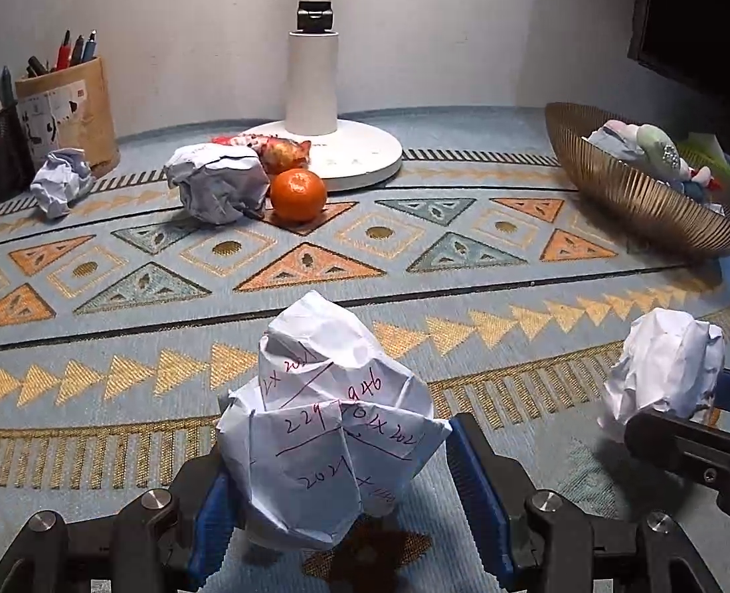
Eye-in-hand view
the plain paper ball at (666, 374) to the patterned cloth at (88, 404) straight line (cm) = 24
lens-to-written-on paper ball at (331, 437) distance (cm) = 8
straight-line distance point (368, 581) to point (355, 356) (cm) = 8
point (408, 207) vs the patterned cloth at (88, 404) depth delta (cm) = 15
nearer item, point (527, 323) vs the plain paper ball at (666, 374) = plain paper ball at (666, 374)
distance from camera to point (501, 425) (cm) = 16
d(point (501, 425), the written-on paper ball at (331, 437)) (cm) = 11
